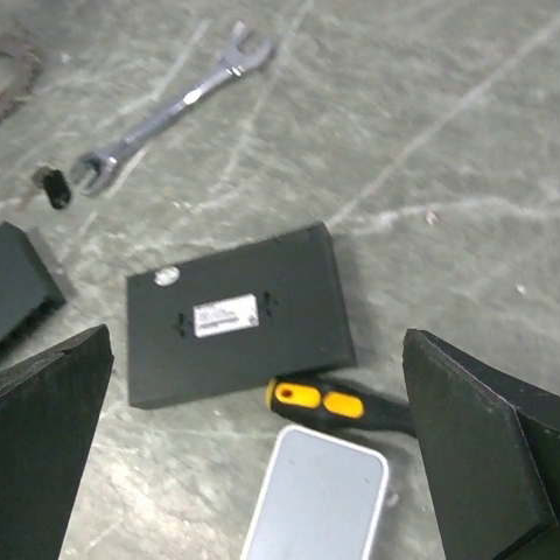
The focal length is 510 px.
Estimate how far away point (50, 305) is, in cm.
42.4
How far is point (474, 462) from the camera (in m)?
0.10
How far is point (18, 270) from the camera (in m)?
0.43
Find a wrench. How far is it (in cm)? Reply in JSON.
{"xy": [100, 162], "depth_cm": 46.8}
